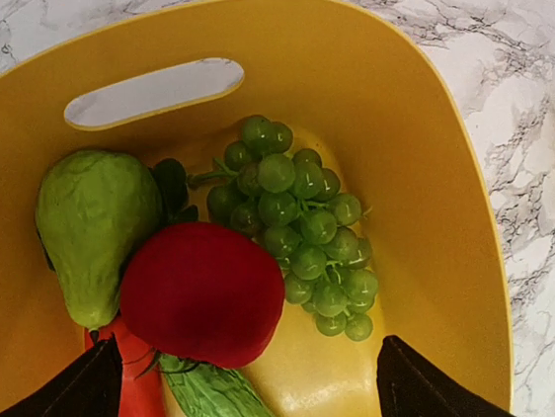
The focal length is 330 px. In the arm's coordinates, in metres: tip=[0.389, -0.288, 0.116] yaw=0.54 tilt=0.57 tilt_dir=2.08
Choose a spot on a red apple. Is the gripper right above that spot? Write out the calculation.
Red apple: at (200, 289)
Going straight down, the gripper lands at: (246, 329)
Error right in the picture ≈ -0.018 m
Error up in the picture ≈ 0.017 m
Picture right, in the arm's axes = (cos(yaw), sin(yaw)) = (cos(0.54), sin(0.54)) = (0.858, 0.514)
Picture up, in the arm's axes = (-sin(yaw), cos(yaw)) = (-0.514, 0.858)
Move = error right × picture right + error up × picture up = -0.018 × (0.858, 0.514) + 0.017 × (-0.514, 0.858) = (-0.024, 0.005) m
Goal = tip + move = (0.389, -0.288) + (-0.024, 0.005) = (0.365, -0.283) m
Distance to move = √((-0.024)² + 0.005²) = 0.025 m
Lined up (within 0.02 m)? 0.025 ≥ 0.02, so no
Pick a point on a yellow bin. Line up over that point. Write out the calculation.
Yellow bin: at (367, 52)
Going straight down, the gripper lands at: (246, 329)
Error right in the picture ≈ 0.047 m
Error up in the picture ≈ 0.104 m
Picture right, in the arm's axes = (cos(yaw), sin(yaw)) = (cos(0.54), sin(0.54)) = (0.858, 0.514)
Picture up, in the arm's axes = (-sin(yaw), cos(yaw)) = (-0.514, 0.858)
Move = error right × picture right + error up × picture up = 0.047 × (0.858, 0.514) + 0.104 × (-0.514, 0.858) = (-0.013, 0.113) m
Goal = tip + move = (0.389, -0.288) + (-0.013, 0.113) = (0.376, -0.175) m
Distance to move = √((-0.013)² + 0.113²) = 0.114 m
Lined up before the move (within 0.02 m)? 0.114 ≥ 0.02, so no
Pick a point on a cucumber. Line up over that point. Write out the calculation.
Cucumber: at (210, 392)
Going straight down, the gripper lands at: (246, 329)
Error right in the picture ≈ -0.019 m
Error up in the picture ≈ -0.047 m
Picture right, in the arm's axes = (cos(yaw), sin(yaw)) = (cos(0.54), sin(0.54)) = (0.858, 0.514)
Picture up, in the arm's axes = (-sin(yaw), cos(yaw)) = (-0.514, 0.858)
Move = error right × picture right + error up × picture up = -0.019 × (0.858, 0.514) + (-0.047) × (-0.514, 0.858) = (0.008, -0.050) m
Goal = tip + move = (0.389, -0.288) + (0.008, -0.050) = (0.397, -0.338) m
Distance to move = √(0.008² + (-0.050)²) = 0.051 m
Lined up before the move (within 0.02 m)? 0.051 ≥ 0.02, so no
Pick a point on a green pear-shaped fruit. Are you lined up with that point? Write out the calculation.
Green pear-shaped fruit: at (92, 220)
Going straight down, the gripper lands at: (246, 329)
Error right in the picture ≈ -0.068 m
Error up in the picture ≈ 0.044 m
Picture right, in the arm's axes = (cos(yaw), sin(yaw)) = (cos(0.54), sin(0.54)) = (0.858, 0.514)
Picture up, in the arm's axes = (-sin(yaw), cos(yaw)) = (-0.514, 0.858)
Move = error right × picture right + error up × picture up = -0.068 × (0.858, 0.514) + 0.044 × (-0.514, 0.858) = (-0.081, 0.003) m
Goal = tip + move = (0.389, -0.288) + (-0.081, 0.003) = (0.308, -0.285) m
Distance to move = √((-0.081)² + 0.003²) = 0.081 m
Lined up (within 0.02 m)? 0.081 ≥ 0.02, so no
